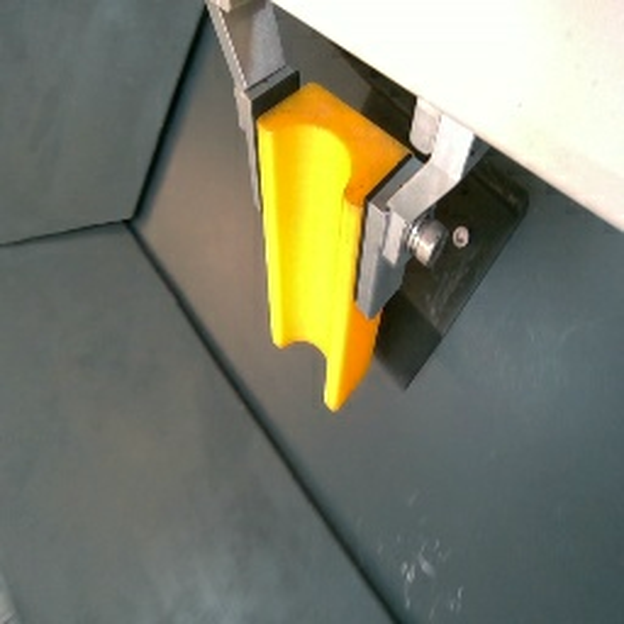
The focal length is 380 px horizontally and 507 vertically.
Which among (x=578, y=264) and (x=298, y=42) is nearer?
(x=578, y=264)

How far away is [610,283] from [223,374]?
0.289 metres

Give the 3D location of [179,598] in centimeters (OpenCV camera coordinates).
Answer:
(-9.5, 16.3, 28.5)

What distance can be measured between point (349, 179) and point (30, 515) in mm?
338

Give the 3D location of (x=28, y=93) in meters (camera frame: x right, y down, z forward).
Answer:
(-0.250, -0.148, 0.340)

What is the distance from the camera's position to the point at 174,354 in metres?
0.354

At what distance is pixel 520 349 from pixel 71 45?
40.0 cm

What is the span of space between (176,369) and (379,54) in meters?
0.313

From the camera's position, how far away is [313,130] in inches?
4.98

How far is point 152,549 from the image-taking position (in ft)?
0.971

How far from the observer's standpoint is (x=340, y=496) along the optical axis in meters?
0.309

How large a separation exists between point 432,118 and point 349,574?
0.272 metres

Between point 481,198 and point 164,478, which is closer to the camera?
point 481,198

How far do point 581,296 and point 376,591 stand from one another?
0.216 m

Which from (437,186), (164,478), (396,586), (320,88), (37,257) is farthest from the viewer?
(37,257)

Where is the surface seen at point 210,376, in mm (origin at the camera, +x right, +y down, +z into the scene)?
(-86, 45, 348)

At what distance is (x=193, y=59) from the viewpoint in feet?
1.144

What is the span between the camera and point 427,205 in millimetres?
97

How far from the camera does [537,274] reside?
0.229m

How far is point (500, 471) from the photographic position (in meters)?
0.247

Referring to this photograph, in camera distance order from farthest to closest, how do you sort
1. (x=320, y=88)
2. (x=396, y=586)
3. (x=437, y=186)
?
(x=396, y=586), (x=320, y=88), (x=437, y=186)

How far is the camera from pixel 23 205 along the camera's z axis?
1.246ft

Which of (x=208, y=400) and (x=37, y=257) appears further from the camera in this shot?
(x=37, y=257)
